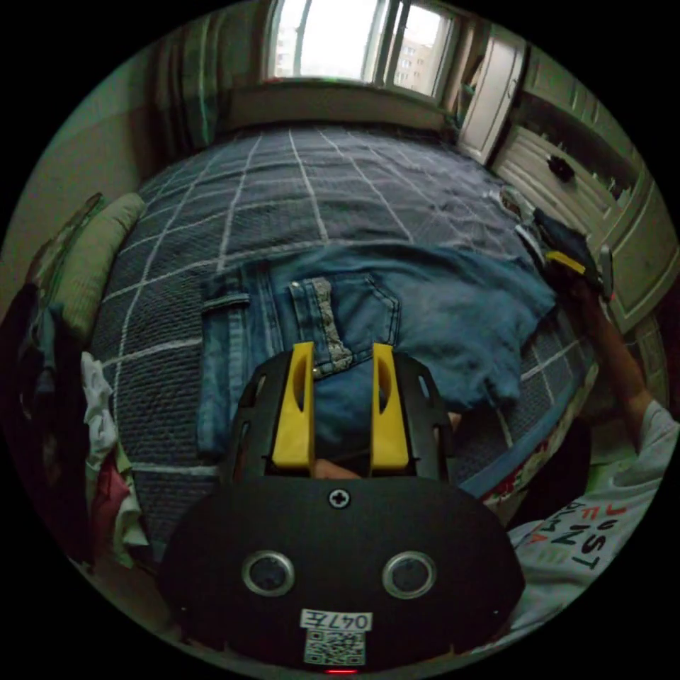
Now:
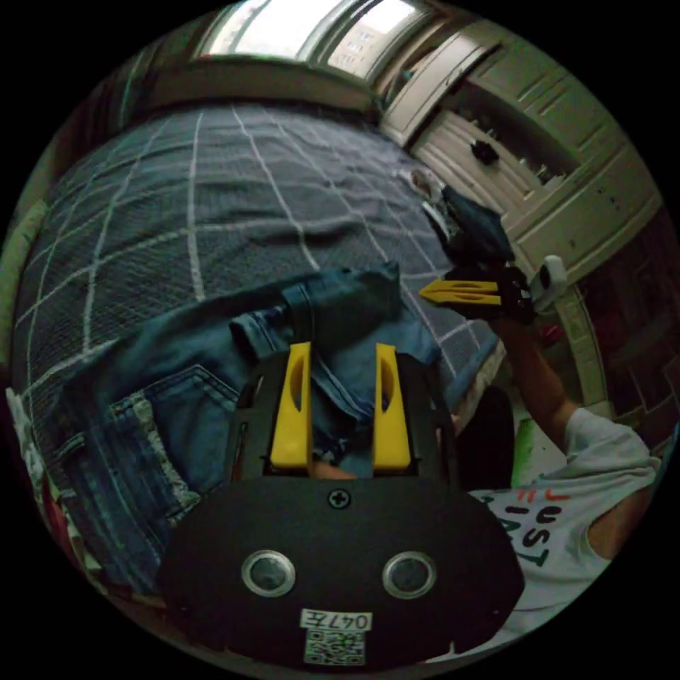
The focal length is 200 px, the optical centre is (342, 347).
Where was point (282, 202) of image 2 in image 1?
[401, 224]
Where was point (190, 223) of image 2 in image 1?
[323, 235]
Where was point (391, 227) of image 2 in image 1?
[493, 250]
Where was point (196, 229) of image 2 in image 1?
[330, 240]
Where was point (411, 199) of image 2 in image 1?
[505, 221]
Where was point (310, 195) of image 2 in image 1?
[422, 218]
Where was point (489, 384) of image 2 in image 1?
[576, 415]
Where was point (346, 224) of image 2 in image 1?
[456, 248]
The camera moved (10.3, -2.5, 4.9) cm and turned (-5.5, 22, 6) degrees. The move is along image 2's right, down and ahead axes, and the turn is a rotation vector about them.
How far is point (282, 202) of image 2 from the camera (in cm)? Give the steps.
In image 1: (401, 224)
Lens distortion: too large to triangulate
Depth ≈ 46.2 cm
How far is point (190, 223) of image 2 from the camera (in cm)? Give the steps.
In image 1: (323, 235)
Lens distortion: too large to triangulate
Depth ≈ 31.3 cm
